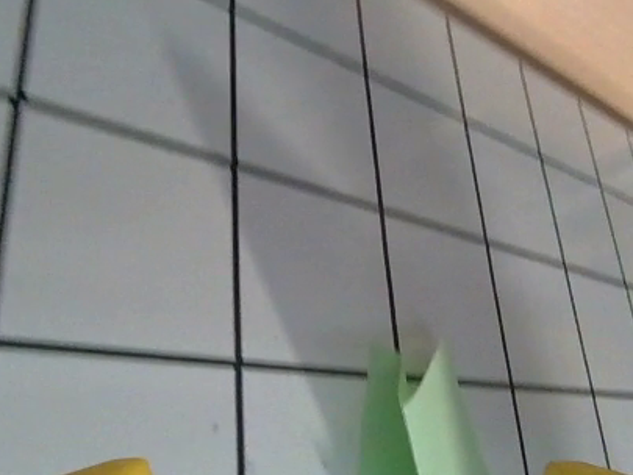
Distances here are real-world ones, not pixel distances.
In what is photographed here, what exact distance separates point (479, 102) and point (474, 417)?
0.254m

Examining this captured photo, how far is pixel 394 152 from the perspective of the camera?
396 millimetres

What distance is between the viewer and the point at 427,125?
0.431m

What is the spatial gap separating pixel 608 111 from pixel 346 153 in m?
0.478

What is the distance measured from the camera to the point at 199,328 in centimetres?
26.5

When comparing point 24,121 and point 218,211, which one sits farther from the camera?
point 218,211

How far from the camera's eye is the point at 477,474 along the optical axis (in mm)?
337

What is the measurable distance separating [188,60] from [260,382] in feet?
0.537

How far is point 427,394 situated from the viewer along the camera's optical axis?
0.324 m

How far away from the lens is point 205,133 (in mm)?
306

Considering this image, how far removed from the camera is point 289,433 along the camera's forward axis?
10.75 inches

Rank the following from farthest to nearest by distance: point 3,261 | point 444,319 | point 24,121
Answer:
point 444,319 → point 24,121 → point 3,261

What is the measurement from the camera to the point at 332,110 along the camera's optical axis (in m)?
0.372

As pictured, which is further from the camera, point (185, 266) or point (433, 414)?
point (433, 414)

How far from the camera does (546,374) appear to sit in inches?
16.29

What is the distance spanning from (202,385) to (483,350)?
0.646ft

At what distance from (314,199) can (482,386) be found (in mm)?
153

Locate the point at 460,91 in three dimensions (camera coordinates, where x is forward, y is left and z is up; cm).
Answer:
(47.7, -11.1, 11.2)

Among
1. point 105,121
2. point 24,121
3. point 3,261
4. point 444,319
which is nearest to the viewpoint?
point 3,261

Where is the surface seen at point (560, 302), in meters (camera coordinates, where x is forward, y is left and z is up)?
(0.459, -0.184, -0.049)

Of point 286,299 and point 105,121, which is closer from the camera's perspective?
point 105,121

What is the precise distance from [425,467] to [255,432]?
0.322ft

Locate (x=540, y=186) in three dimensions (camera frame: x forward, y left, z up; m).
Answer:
(0.503, -0.184, 0.041)
